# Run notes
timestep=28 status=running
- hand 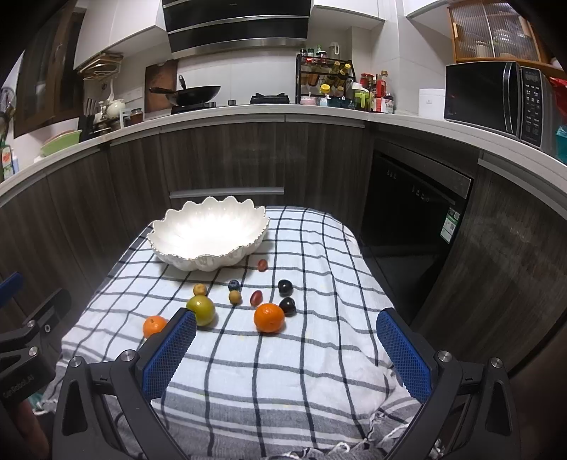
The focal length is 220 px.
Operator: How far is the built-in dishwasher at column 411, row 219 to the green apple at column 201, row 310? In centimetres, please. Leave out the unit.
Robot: 64
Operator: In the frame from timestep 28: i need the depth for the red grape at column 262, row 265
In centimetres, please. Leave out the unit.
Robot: 43
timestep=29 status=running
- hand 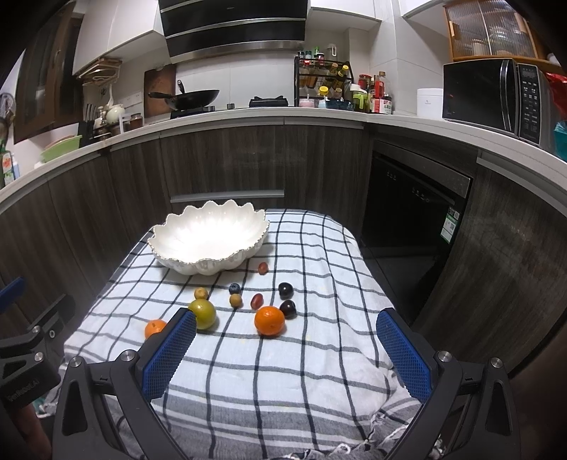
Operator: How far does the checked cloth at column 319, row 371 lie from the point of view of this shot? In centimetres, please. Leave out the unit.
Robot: 25
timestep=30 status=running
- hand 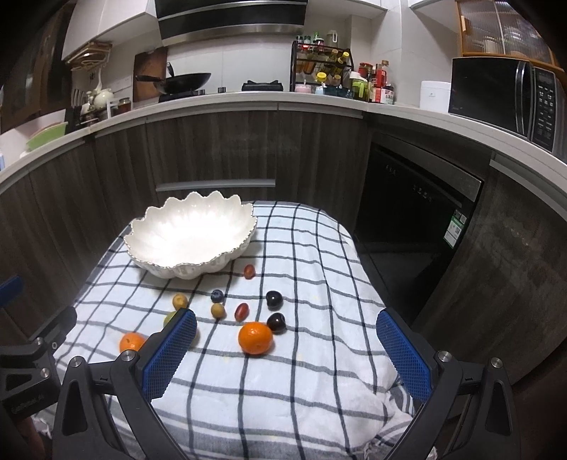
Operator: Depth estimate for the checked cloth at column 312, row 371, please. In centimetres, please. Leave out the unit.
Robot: 24
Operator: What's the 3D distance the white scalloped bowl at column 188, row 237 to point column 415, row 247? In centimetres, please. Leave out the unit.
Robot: 61
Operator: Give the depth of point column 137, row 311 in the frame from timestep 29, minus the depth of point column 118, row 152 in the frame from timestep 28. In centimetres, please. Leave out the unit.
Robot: -48
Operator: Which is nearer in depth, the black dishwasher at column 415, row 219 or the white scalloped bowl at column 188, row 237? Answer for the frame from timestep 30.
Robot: white scalloped bowl
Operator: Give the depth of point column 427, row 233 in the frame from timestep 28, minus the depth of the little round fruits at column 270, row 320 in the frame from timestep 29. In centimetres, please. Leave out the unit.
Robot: 24
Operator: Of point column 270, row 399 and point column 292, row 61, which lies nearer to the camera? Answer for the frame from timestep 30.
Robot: point column 270, row 399
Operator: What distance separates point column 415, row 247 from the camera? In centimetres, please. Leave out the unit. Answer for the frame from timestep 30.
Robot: 57
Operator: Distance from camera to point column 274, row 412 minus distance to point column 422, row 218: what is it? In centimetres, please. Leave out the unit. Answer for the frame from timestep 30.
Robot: -32
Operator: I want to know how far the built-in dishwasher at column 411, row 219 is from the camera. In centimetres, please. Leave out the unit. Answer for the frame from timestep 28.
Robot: 62
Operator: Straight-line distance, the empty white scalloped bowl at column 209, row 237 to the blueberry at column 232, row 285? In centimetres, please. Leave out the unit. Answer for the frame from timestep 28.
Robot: 20
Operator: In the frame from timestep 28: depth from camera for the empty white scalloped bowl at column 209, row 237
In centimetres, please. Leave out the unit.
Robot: 53
